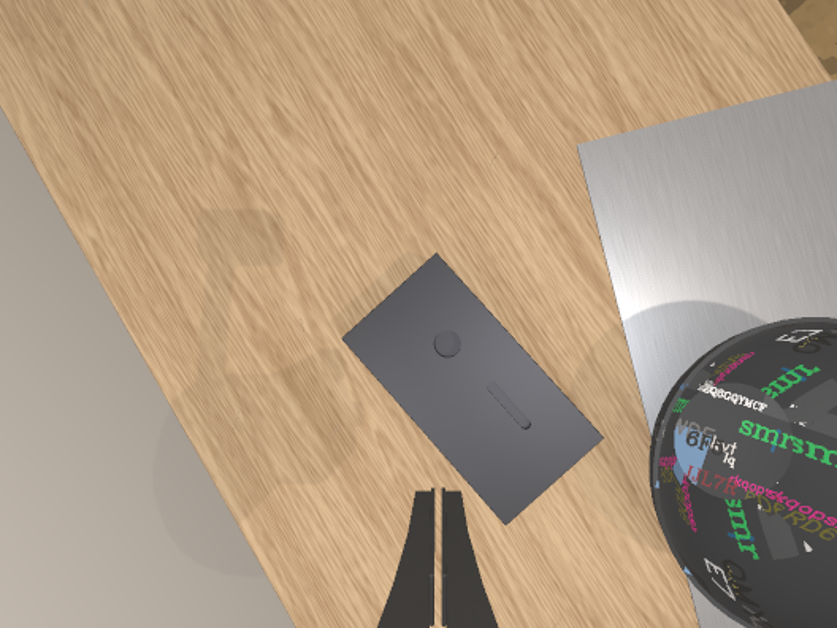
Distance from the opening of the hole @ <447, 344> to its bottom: 0.4 inches
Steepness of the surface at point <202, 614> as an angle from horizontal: 90°
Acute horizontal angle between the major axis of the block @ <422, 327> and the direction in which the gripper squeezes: 48°
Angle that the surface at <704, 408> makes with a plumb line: 90°
